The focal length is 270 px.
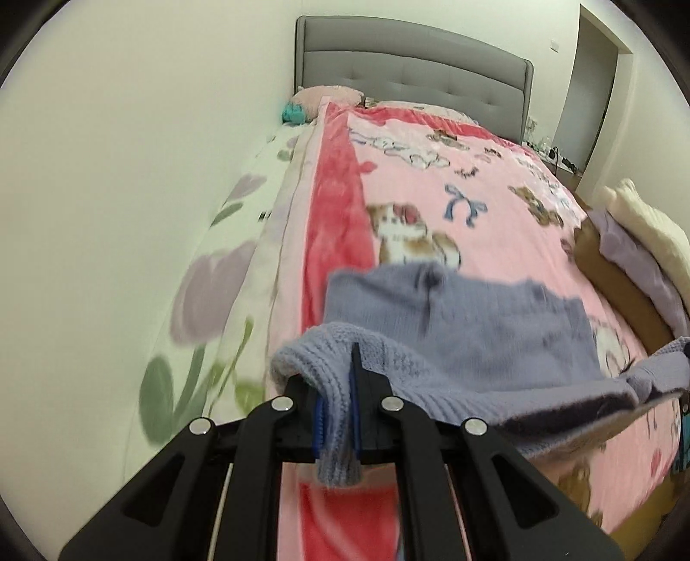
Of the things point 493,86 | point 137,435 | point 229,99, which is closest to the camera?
point 137,435

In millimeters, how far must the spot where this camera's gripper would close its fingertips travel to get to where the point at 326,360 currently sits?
33

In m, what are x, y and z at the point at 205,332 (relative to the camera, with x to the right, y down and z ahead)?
(-0.235, 0.074, 0.417)

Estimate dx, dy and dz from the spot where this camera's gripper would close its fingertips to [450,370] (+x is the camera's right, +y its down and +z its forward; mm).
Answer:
(138, 66, 176)

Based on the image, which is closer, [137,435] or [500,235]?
[137,435]

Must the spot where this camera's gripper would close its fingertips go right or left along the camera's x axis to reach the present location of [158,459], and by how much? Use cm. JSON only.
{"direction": "left", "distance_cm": 4.7}

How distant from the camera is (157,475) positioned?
0.042 m

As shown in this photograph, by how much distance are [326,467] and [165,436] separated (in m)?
0.379

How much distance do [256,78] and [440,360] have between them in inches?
40.92

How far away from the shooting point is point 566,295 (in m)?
0.452

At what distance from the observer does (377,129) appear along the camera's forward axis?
96.7 centimetres

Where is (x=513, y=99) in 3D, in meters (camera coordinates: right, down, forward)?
(1.158, -1.271, 1.146)

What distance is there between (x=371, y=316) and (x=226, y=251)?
14.52 inches

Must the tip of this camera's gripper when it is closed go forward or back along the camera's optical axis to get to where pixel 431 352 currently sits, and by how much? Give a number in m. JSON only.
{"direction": "forward", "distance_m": 0.200}

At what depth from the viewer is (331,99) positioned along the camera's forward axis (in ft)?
3.526

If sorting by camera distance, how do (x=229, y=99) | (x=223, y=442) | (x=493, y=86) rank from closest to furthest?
(x=223, y=442) → (x=229, y=99) → (x=493, y=86)

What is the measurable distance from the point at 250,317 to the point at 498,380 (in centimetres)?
37.1

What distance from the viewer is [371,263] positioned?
0.469 metres

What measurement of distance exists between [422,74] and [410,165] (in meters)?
1.026

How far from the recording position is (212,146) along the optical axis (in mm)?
559

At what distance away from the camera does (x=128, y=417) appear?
0.979ft

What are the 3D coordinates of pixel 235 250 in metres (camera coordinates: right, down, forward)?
(-0.229, -0.085, 0.545)

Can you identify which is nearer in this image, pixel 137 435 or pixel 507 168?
pixel 137 435

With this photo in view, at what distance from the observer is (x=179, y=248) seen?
49.3 centimetres

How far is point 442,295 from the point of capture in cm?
37.9

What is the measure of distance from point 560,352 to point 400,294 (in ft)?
0.992
